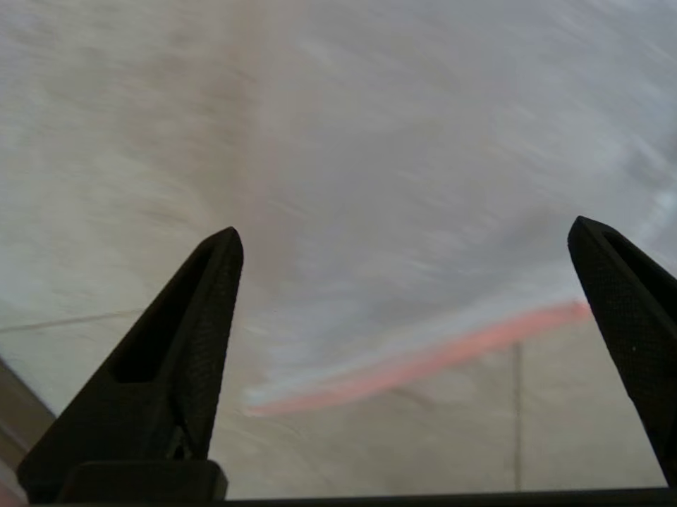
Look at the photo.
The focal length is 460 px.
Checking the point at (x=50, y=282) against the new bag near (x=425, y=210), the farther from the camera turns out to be the point at (x=50, y=282).
